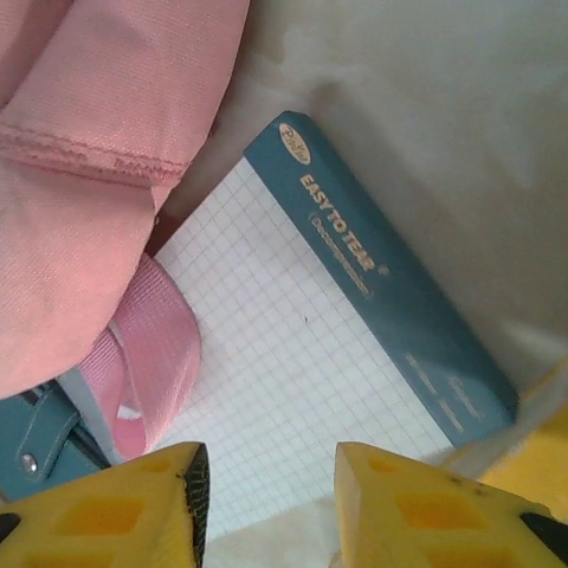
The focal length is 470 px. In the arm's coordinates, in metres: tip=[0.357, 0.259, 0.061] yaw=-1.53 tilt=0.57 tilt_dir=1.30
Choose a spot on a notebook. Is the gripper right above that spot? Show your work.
Notebook: at (334, 342)
Going straight down, the gripper lands at: (347, 383)
Offset right in the picture: about -0.004 m
Offset up in the picture: about 0.012 m
Picture right, in the arm's axes = (cos(yaw), sin(yaw)) = (cos(-1.53), sin(-1.53)) = (0.041, -0.999)
Picture up, in the arm's axes = (-sin(yaw), cos(yaw)) = (0.999, 0.041)
Move = offset right * picture right + offset up * picture up = -0.004 * (0.041, -0.999) + 0.012 * (0.999, 0.041) = (0.012, 0.004) m
New position = tip + move = (0.357, 0.259) + (0.012, 0.004) = (0.369, 0.263) m
Distance to move = sqrt(0.012^2 + 0.004^2) = 0.013 m
Lined up (within 0.02 m)? 0.013 < 0.02, so yes
